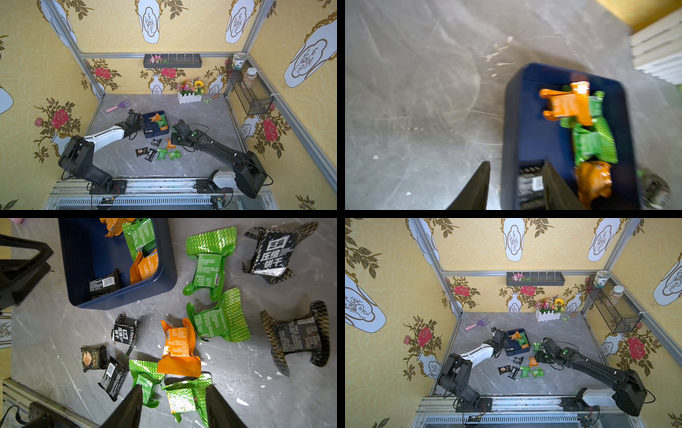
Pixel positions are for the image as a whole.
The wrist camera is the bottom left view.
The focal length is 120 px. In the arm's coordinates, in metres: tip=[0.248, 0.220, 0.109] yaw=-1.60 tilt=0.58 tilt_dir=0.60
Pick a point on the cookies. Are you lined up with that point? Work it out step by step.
Cookies: pixel (178, 348)
Where the gripper would land: (193, 358)
Gap right in the image ~ -0.022 m
Gap up in the image ~ 0.013 m
Image right, in the arm's axes = (cos(yaw), sin(yaw)) = (cos(-1.60), sin(-1.60)) = (-0.029, -1.000)
Image up, in the arm's axes = (-sin(yaw), cos(yaw)) = (1.000, -0.029)
Move = gap right * image right + gap up * image up = -0.022 * (-0.029, -1.000) + 0.013 * (1.000, -0.029) = (0.014, 0.022) m
Target = tip + move = (0.248, 0.220) + (0.014, 0.022) = (0.262, 0.242) m
Distance to move = sqrt(0.014**2 + 0.022**2) = 0.026 m
Lined up (within 0.02 m)? 0.026 >= 0.02, so no
